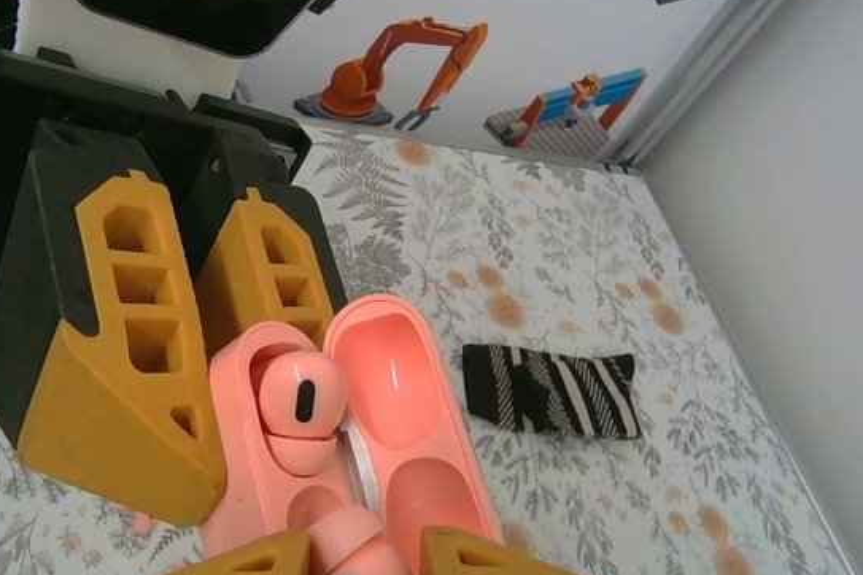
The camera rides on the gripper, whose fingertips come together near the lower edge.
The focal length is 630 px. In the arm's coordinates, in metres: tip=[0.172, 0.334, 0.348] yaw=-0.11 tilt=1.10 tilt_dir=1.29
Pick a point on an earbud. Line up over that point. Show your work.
Earbud: at (302, 388)
Spot straight below the gripper: (366, 560)
Error right in the image ≈ -0.012 m
Error up in the image ≈ 0.027 m
Image right, in the arm's axes = (cos(yaw), sin(yaw)) = (cos(-0.11), sin(-0.11)) = (0.994, -0.110)
Image up, in the arm's axes = (-sin(yaw), cos(yaw)) = (0.110, 0.994)
Move = error right × image right + error up × image up = -0.012 × (0.994, -0.110) + 0.027 × (0.110, 0.994) = (-0.009, 0.028) m
Target = tip + move = (0.172, 0.334) + (-0.009, 0.028) = (0.163, 0.362) m
Length of the move = √((-0.009)² + 0.028²) = 0.029 m
Lined up before moving (within 0.02 m)? 0.029 ≥ 0.02, so no
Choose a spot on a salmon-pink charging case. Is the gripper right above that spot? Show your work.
Salmon-pink charging case: at (401, 401)
Spot straight below the gripper: (366, 560)
Error right in the image ≈ 0.008 m
Error up in the image ≈ 0.031 m
Image right, in the arm's axes = (cos(yaw), sin(yaw)) = (cos(-0.11), sin(-0.11)) = (0.994, -0.110)
Image up, in the arm's axes = (-sin(yaw), cos(yaw)) = (0.110, 0.994)
Move = error right × image right + error up × image up = 0.008 × (0.994, -0.110) + 0.031 × (0.110, 0.994) = (0.011, 0.030) m
Target = tip + move = (0.172, 0.334) + (0.011, 0.030) = (0.183, 0.364) m
Length of the move = √(0.011² + 0.030²) = 0.032 m
Lined up (within 0.02 m)? 0.032 ≥ 0.02, so no
